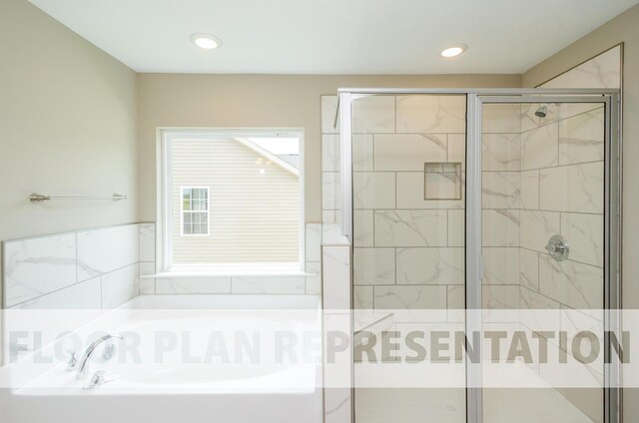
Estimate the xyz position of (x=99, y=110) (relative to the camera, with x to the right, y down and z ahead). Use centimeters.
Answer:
(-136, -62, 201)

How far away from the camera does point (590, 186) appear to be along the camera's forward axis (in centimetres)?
171

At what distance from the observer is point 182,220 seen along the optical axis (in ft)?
8.42

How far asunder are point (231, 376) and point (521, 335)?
5.81ft

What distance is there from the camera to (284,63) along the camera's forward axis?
220 centimetres

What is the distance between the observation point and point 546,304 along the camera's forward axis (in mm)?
1728

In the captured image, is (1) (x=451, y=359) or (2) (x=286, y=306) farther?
(2) (x=286, y=306)

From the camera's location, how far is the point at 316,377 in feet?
4.81

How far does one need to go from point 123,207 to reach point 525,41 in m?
2.77

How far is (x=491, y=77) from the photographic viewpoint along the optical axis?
7.93 feet

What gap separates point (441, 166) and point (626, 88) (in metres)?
1.00

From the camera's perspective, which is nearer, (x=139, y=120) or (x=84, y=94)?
(x=84, y=94)

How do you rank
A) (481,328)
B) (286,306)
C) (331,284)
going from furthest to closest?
(286,306) > (481,328) > (331,284)

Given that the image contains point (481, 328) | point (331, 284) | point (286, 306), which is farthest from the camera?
point (286, 306)

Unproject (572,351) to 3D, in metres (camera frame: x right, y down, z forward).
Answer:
(1.37, 0.76, 1.77)

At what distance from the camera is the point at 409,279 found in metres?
1.69

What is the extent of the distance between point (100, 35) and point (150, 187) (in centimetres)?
100

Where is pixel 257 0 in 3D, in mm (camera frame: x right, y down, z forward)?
(-291, -984, 1519)

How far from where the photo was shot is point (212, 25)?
173cm

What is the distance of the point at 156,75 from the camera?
2379 mm

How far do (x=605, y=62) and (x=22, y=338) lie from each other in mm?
3207

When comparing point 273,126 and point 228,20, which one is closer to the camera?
point 228,20

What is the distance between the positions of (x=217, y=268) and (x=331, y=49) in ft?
5.82
